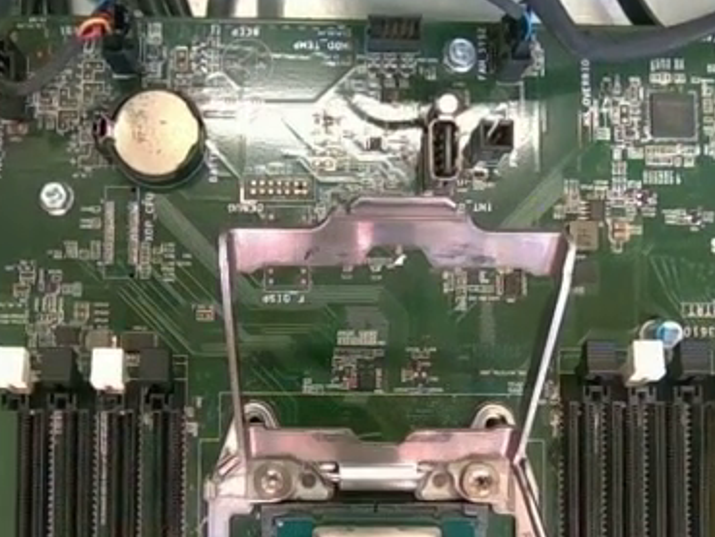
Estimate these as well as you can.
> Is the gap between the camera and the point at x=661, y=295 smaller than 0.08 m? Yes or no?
No
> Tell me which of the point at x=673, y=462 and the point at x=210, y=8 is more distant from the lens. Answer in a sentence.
I'd go with the point at x=210, y=8.
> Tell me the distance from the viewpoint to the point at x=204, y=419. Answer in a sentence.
It's 0.174 m away.
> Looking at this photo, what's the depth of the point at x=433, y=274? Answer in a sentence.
It's about 0.181 m away.
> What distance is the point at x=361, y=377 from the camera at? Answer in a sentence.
I'd estimate 0.177 m.
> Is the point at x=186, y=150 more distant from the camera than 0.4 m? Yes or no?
No
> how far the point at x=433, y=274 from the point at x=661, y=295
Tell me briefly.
About 0.055 m.
